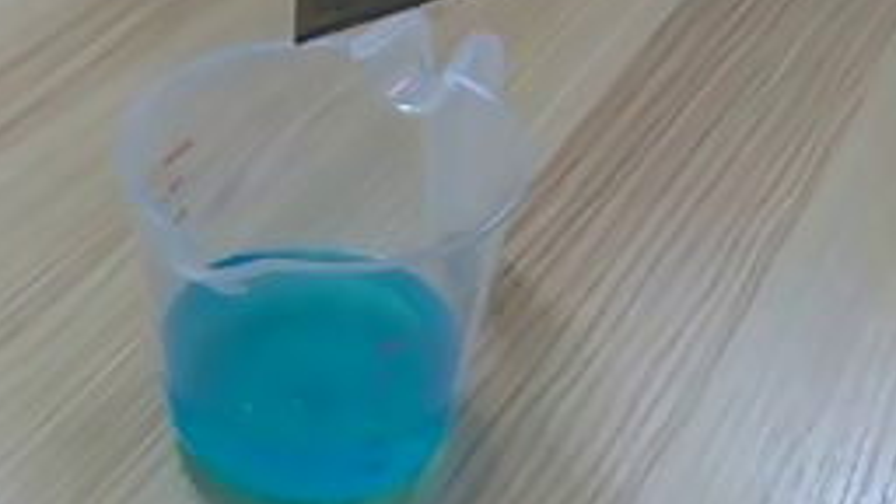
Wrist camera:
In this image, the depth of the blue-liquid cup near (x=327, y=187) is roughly 37.1 centimetres.
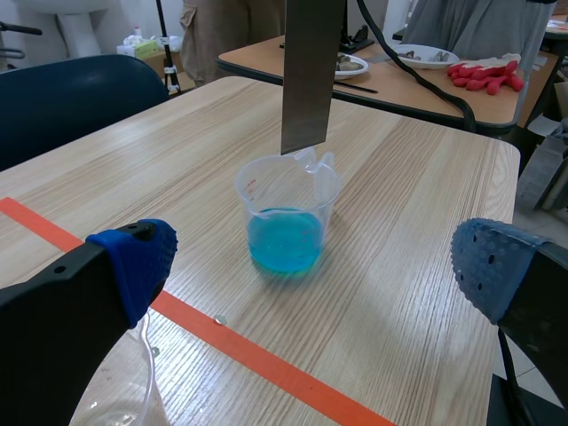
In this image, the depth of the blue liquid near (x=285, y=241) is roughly 31.7 centimetres.
